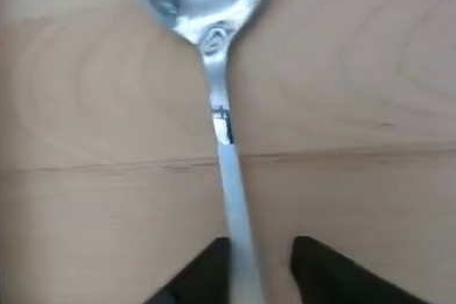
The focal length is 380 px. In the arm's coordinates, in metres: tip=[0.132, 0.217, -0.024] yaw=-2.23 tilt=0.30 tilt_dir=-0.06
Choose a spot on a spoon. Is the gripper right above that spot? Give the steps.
Spoon: pixel (203, 0)
Going straight down, the gripper lands at: (261, 248)
Offset right in the image ~ -0.014 m
Offset up in the image ~ 0.067 m
Image right, in the arm's axes = (cos(yaw), sin(yaw)) = (cos(-2.23), sin(-2.23)) = (-0.612, -0.790)
Image up, in the arm's axes = (-sin(yaw), cos(yaw)) = (0.790, -0.612)
Move = offset right * image right + offset up * image up = -0.014 * (-0.612, -0.790) + 0.067 * (0.790, -0.612) = (0.061, -0.030) m
Target = tip + move = (0.132, 0.217) + (0.061, -0.030) = (0.193, 0.187) m
Distance to move = sqrt(0.061**2 + (-0.030)**2) = 0.068 m
Lined up (within 0.02 m)? 0.068 >= 0.02, so no
